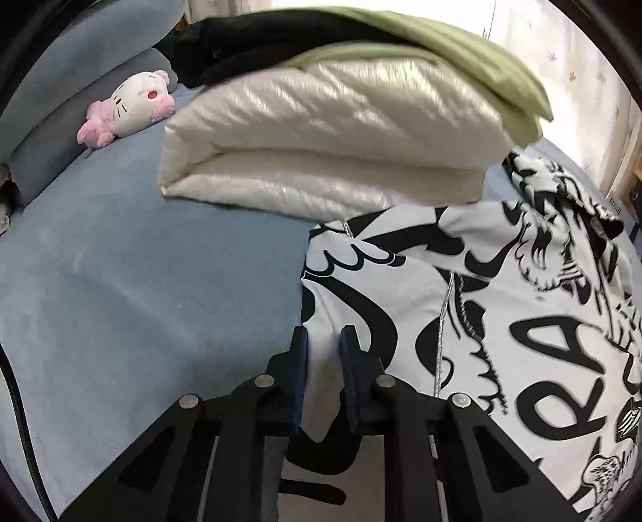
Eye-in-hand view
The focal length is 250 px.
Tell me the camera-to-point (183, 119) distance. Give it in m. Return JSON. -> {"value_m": 0.133}
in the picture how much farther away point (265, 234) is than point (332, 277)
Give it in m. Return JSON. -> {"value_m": 0.044}
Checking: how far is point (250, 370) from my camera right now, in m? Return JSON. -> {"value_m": 0.111}
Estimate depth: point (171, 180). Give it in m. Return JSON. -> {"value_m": 0.179}
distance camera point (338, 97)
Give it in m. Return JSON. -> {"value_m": 0.103}
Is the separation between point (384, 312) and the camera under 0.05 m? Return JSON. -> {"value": false}
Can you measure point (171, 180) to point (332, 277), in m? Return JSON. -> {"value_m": 0.171}
